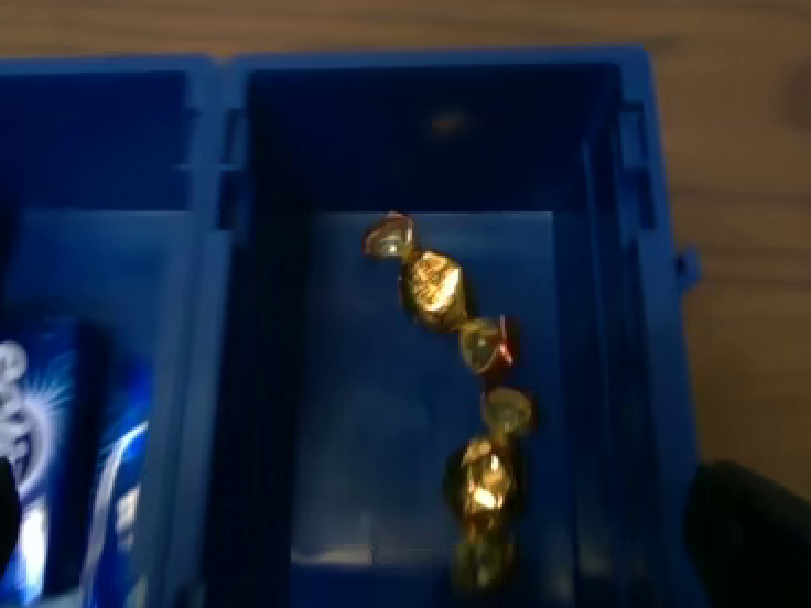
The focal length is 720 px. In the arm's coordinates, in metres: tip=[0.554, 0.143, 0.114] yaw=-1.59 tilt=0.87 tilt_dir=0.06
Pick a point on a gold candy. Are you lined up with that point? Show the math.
Gold candy: pixel (481, 470)
Where the gripper would land if it went straight down: (393, 494)
Gap right in the picture ≈ 0.025 m
Gap up in the picture ≈ 0.006 m
Picture right, in the arm's axes = (cos(yaw), sin(yaw)) = (cos(-1.59), sin(-1.59)) = (-0.019, -1.000)
Picture up, in the arm's axes = (-sin(yaw), cos(yaw)) = (1.000, -0.019)
Move = gap right × picture right + gap up × picture up = 0.025 × (-0.019, -1.000) + 0.006 × (1.000, -0.019) = (0.006, -0.025) m
New position = tip + move = (0.554, 0.143) + (0.006, -0.025) = (0.560, 0.118) m
Distance to move = √(0.006² + (-0.025)²) = 0.026 m
Lined up (within 0.02 m)? 0.026 ≥ 0.02, so no
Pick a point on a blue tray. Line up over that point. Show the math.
Blue tray: pixel (148, 194)
Where the gripper would land if it went straight down: (393, 494)
Gap right in the picture ≈ -0.080 m
Gap up in the picture ≈ 0.090 m
Picture right, in the arm's axes = (cos(yaw), sin(yaw)) = (cos(-1.59), sin(-1.59)) = (-0.019, -1.000)
Picture up, in the arm's axes = (-sin(yaw), cos(yaw)) = (1.000, -0.019)
Move = gap right × picture right + gap up × picture up = -0.080 × (-0.019, -1.000) + 0.090 × (1.000, -0.019) = (0.092, 0.078) m
New position = tip + move = (0.554, 0.143) + (0.092, 0.078) = (0.646, 0.221) m
Distance to move = √(0.092² + 0.078²) = 0.121 m
Lined up to begin with (within 0.02 m)? 0.121 ≥ 0.02, so no
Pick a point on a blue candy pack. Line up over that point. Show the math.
Blue candy pack: pixel (16, 386)
Where the gripper would land if it went straight down: (393, 494)
Gap right in the picture ≈ -0.109 m
Gap up in the picture ≈ 0.026 m
Picture right, in the arm's axes = (cos(yaw), sin(yaw)) = (cos(-1.59), sin(-1.59)) = (-0.019, -1.000)
Picture up, in the arm's axes = (-sin(yaw), cos(yaw)) = (1.000, -0.019)
Move = gap right × picture right + gap up × picture up = -0.109 × (-0.019, -1.000) + 0.026 × (1.000, -0.019) = (0.028, 0.109) m
New position = tip + move = (0.554, 0.143) + (0.028, 0.109) = (0.582, 0.252) m
Distance to move = √(0.028² + 0.109²) = 0.113 m
Lined up to begin with (within 0.02 m)? 0.113 ≥ 0.02, so no
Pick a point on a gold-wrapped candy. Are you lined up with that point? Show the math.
Gold-wrapped candy: pixel (433, 276)
Where the gripper would land if it went straight down: (393, 494)
Gap right in the picture ≈ 0.012 m
Gap up in the picture ≈ 0.064 m
Picture right, in the arm's axes = (cos(yaw), sin(yaw)) = (cos(-1.59), sin(-1.59)) = (-0.019, -1.000)
Picture up, in the arm's axes = (-sin(yaw), cos(yaw)) = (1.000, -0.019)
Move = gap right × picture right + gap up × picture up = 0.012 × (-0.019, -1.000) + 0.064 × (1.000, -0.019) = (0.064, -0.013) m
New position = tip + move = (0.554, 0.143) + (0.064, -0.013) = (0.618, 0.130) m
Distance to move = √(0.064² + (-0.013)²) = 0.065 m
Lined up (within 0.02 m)? 0.065 ≥ 0.02, so no
